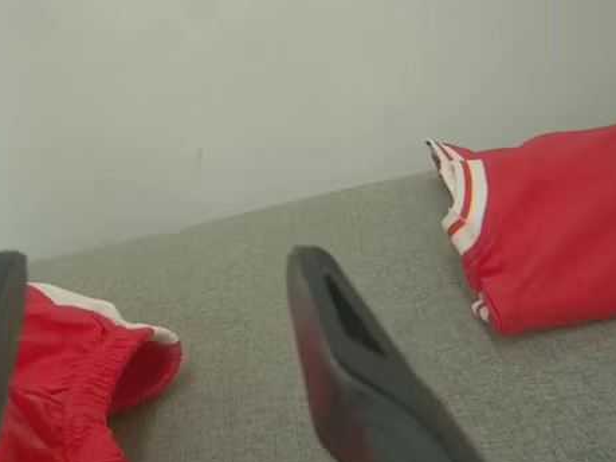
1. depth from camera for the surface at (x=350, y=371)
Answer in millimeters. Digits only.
89
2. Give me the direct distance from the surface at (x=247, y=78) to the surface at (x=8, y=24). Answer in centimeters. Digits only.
21.2
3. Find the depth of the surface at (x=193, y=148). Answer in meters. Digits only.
0.588
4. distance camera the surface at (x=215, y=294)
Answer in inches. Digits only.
14.0
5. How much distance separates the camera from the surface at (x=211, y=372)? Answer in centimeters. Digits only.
29.6
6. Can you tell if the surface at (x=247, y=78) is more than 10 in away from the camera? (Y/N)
Y
